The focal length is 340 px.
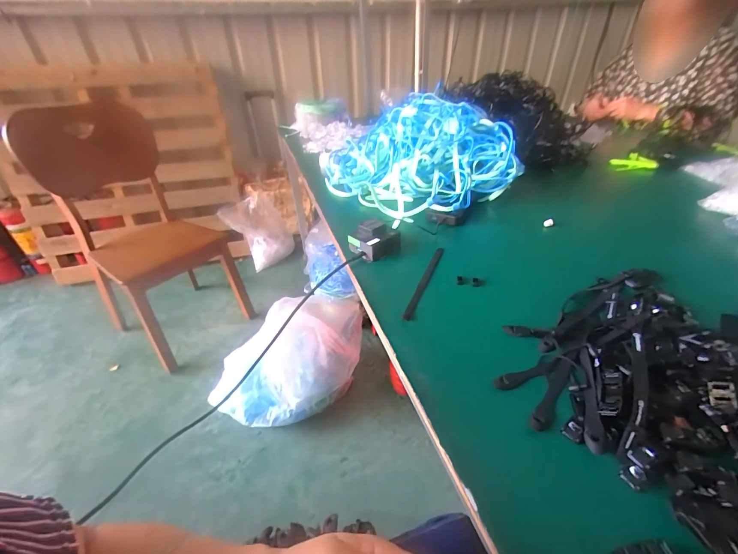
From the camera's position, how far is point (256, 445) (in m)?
1.090

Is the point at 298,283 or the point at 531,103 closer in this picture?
the point at 531,103

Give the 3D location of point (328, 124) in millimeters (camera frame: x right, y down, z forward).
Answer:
(-181, -676, 1497)

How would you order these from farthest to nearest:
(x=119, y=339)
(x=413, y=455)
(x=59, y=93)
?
(x=59, y=93)
(x=119, y=339)
(x=413, y=455)

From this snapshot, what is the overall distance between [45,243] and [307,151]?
1612 millimetres

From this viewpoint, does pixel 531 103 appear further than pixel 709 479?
Yes

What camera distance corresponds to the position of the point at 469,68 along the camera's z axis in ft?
6.977

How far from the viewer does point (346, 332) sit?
1231mm

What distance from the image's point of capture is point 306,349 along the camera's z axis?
1.074m

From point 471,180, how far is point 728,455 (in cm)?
61.0

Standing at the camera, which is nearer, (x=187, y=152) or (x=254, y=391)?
(x=254, y=391)

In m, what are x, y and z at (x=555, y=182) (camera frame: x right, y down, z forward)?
(0.530, -0.268, 0.959)

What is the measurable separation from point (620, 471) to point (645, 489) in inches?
0.77

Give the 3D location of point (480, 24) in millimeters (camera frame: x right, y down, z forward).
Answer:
(601, -1360, 1818)

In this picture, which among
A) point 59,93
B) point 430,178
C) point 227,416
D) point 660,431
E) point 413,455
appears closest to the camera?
point 660,431

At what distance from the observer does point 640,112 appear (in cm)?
133.2

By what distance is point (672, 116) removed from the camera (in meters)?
1.215

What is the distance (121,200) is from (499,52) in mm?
2368

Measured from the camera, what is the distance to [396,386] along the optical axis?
123.5 centimetres

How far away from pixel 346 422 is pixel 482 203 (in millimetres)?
827

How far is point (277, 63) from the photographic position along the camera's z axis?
2.207 meters

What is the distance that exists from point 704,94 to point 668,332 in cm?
135.3

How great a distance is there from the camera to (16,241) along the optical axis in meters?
1.857
